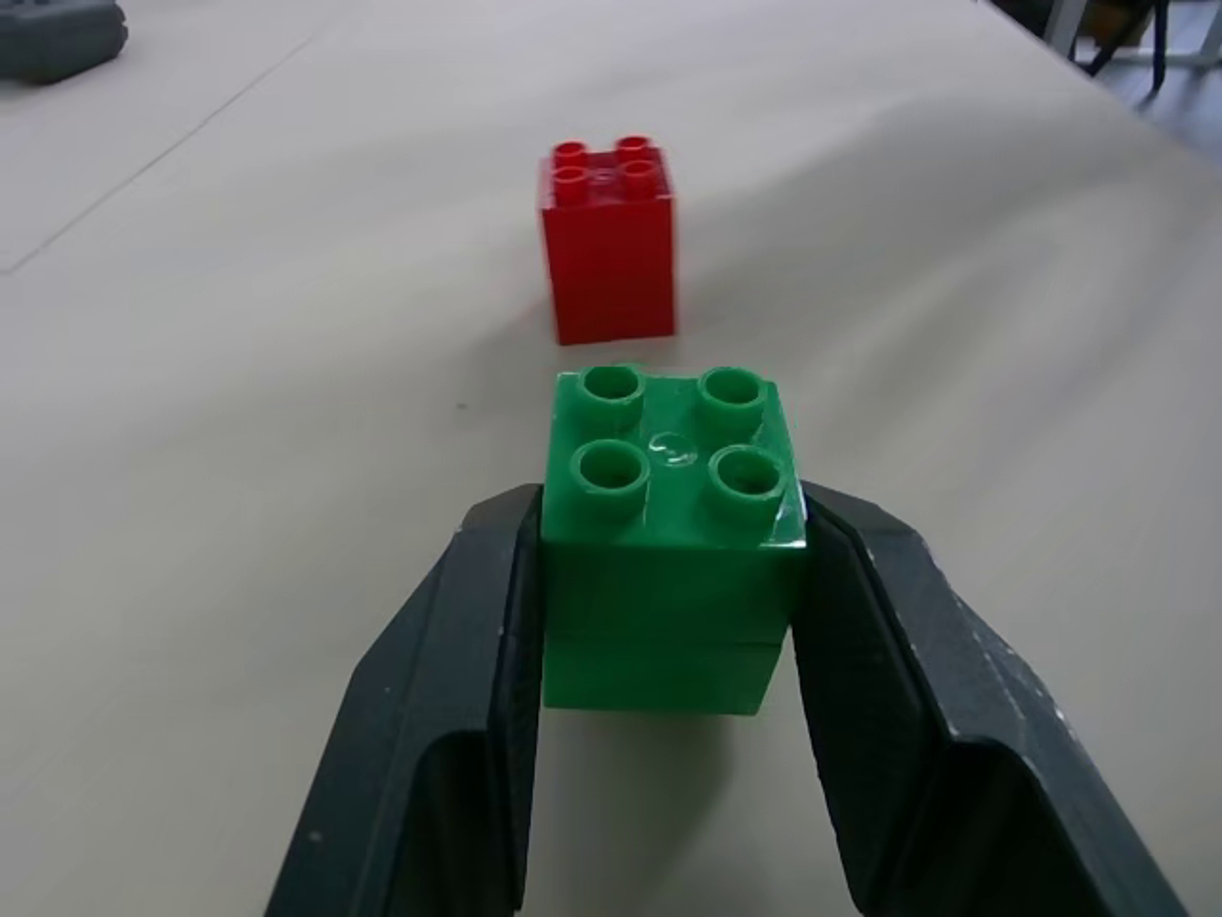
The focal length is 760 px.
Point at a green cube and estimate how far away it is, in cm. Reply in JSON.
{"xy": [673, 497], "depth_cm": 9.0}
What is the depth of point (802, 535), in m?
0.09
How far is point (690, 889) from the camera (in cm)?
8.9
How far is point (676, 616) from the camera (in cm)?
9.4
